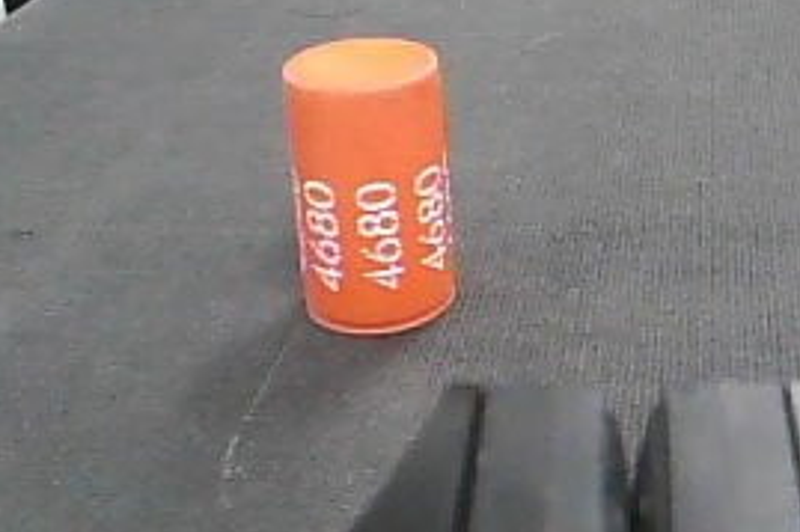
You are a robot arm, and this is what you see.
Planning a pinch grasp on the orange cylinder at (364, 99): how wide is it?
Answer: Around 4.3cm
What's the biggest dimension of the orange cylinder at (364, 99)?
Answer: Around 8.5cm
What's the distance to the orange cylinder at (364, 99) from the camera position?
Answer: Around 40.1cm
